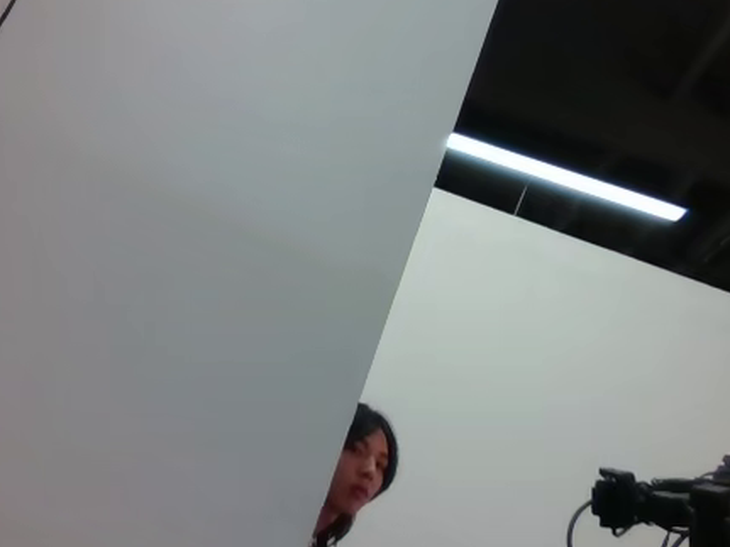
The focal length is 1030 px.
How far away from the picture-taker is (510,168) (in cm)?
340.2

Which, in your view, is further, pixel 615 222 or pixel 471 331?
pixel 615 222

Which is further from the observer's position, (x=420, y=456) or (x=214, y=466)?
(x=420, y=456)

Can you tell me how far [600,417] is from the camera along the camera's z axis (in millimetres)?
2763

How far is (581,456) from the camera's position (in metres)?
2.705

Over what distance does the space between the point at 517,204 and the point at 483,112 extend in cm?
35.9

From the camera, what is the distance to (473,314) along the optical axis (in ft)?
9.166

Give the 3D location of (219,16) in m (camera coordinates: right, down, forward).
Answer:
(-0.129, -0.229, 0.910)

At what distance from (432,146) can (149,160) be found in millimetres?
245

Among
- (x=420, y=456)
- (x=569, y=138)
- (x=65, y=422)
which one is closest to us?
(x=65, y=422)

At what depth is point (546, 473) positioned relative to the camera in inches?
104.87

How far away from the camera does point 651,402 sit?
2825 mm

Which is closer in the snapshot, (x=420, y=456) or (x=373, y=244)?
(x=373, y=244)

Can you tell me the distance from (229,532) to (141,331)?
6.62 inches

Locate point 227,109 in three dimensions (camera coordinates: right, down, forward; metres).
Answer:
(-0.118, -0.141, 0.881)

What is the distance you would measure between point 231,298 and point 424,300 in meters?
1.962

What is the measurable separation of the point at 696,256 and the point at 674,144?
0.459 m

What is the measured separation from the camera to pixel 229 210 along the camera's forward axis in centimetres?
85.0

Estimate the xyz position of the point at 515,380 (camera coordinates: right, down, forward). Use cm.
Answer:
(39.6, 28.1, 274.1)

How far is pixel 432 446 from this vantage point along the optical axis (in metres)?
2.626

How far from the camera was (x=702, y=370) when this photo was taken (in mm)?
2923

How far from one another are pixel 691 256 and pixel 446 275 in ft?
4.008

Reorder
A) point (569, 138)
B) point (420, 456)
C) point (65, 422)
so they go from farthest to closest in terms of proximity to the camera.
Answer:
point (569, 138), point (420, 456), point (65, 422)
